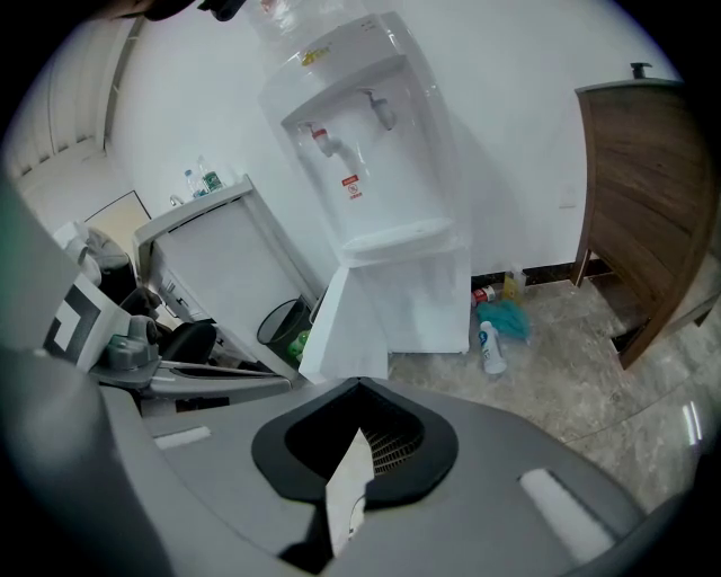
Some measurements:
Between the spot at (496, 277) and the spot at (433, 224), the one lying at greater depth is the spot at (496, 277).
In camera coordinates, the spot at (452, 323) has a depth of 47.9 cm.
The real-world distance between the spot at (433, 224) and the spot at (382, 156) is approximately 15.2 cm.
